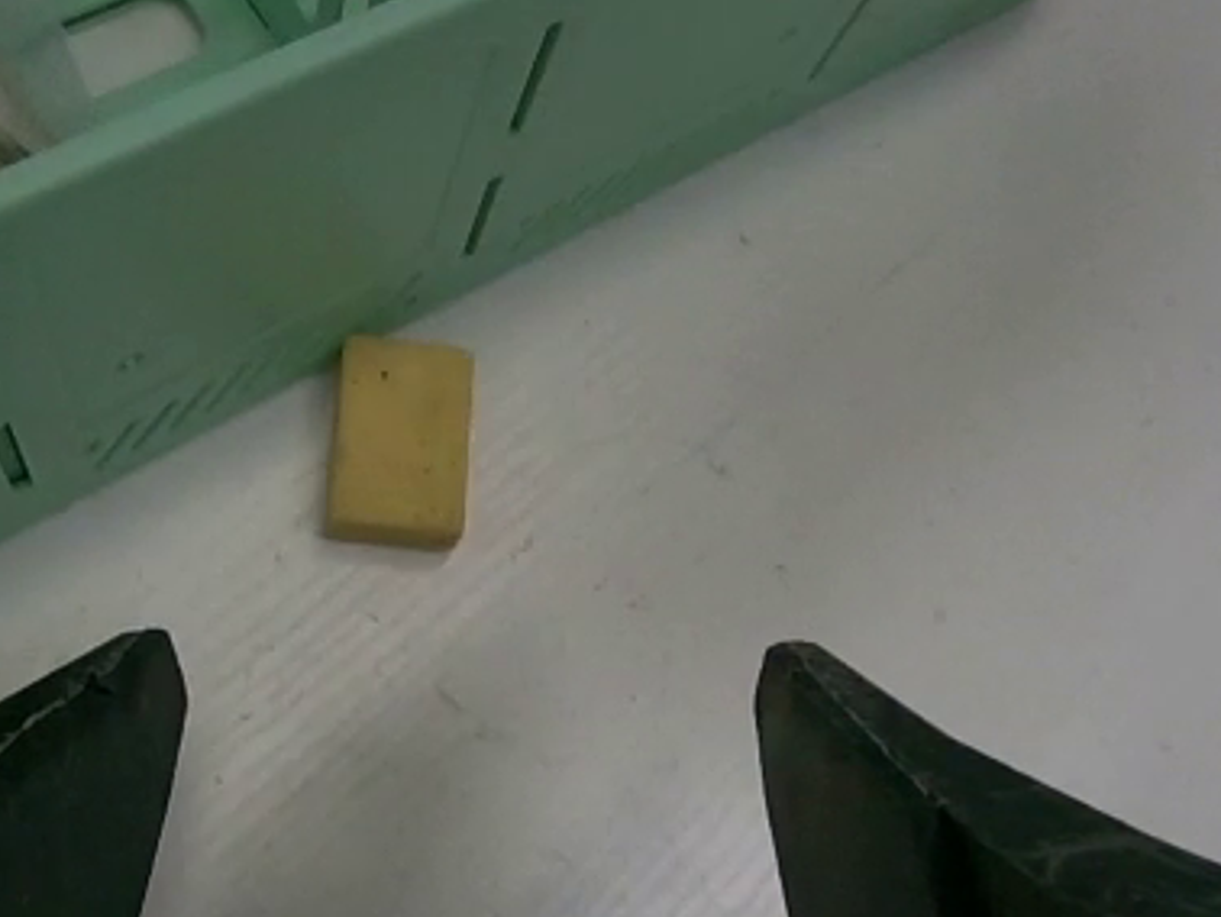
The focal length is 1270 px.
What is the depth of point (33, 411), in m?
0.165
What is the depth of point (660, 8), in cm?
17.0
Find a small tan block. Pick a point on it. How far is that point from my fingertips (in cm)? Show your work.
Where the fingertips would meet: at (463, 668), depth ≈ 14.9 cm
Small tan block: at (402, 437), depth ≈ 20.4 cm
Ahead = object depth - fingertip depth = 20.4 - 14.9 = 5.5 cm
Right of the fingertips ≈ -1.2 cm
Down from the fingertips ≈ -3.1 cm
Total distance = √(ahead² + right² + down²) = √(5.5² + (-1.2)² + (-3.1)²) = 6.4 cm
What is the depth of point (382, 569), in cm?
21.0
